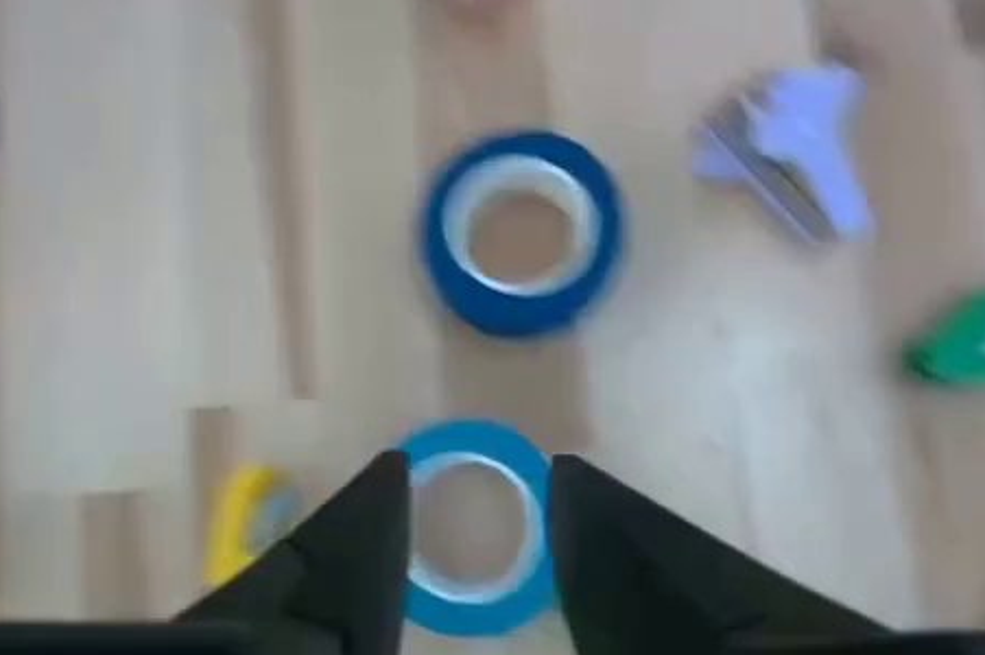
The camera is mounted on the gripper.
[request] Fingertips: closer than 5.2 centimeters to the blue tape roll seen at (x=477, y=522)?
[reply] no
